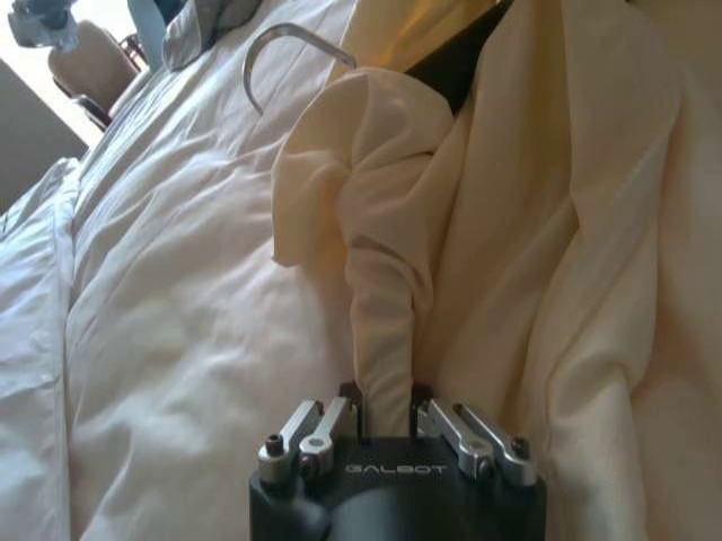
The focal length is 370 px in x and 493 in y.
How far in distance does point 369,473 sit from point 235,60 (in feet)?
2.221

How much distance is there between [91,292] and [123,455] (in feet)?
0.792

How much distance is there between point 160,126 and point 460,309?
80.2 cm

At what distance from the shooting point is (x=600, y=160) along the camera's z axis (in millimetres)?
182

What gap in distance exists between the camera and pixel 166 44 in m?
1.069

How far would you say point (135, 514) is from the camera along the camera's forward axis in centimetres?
24.6

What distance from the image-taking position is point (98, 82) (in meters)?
2.813

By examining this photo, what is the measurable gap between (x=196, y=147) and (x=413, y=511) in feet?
1.824

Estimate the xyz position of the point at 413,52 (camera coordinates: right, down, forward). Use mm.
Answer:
(31, -107, 234)

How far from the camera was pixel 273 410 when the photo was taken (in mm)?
228

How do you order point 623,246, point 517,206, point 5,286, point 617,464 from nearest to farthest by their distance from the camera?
point 617,464 < point 623,246 < point 517,206 < point 5,286

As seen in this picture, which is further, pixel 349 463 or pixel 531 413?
pixel 531 413

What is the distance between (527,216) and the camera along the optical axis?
0.644 feet

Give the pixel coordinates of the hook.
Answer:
(289, 29)

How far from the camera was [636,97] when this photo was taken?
0.178m

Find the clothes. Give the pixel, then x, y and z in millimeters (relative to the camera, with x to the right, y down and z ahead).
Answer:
[542, 225], at (93, -19, 191)

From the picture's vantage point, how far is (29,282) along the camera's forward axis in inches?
22.31

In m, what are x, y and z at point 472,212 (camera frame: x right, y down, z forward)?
(0.057, -0.025, 0.197)
